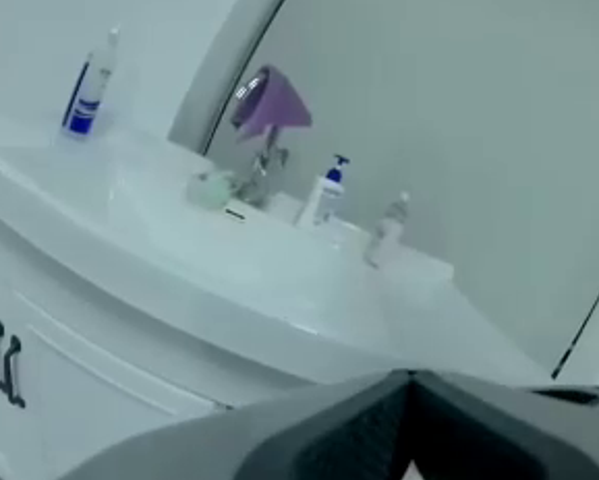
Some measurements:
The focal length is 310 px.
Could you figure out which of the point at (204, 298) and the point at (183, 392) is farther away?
The point at (183, 392).
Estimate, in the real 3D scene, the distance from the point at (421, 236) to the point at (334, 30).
Roughly 673 mm.
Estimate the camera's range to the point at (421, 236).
Roughly 885 mm.
